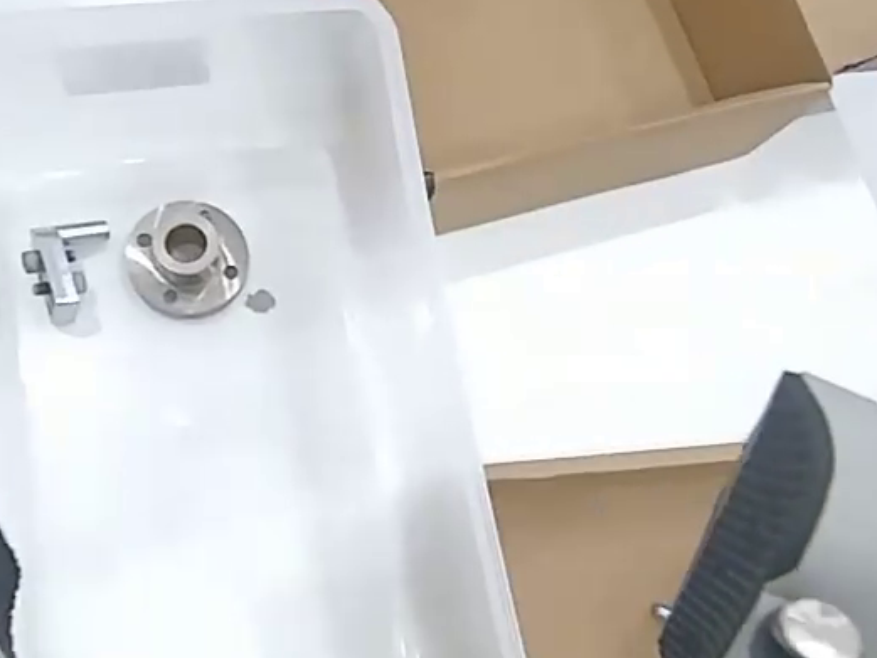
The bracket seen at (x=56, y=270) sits 14.2 inches from the camera.
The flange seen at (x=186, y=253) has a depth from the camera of 15.0 inches.
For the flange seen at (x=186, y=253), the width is 2.2 inches.
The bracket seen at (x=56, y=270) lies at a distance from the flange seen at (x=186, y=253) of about 2.3 inches.
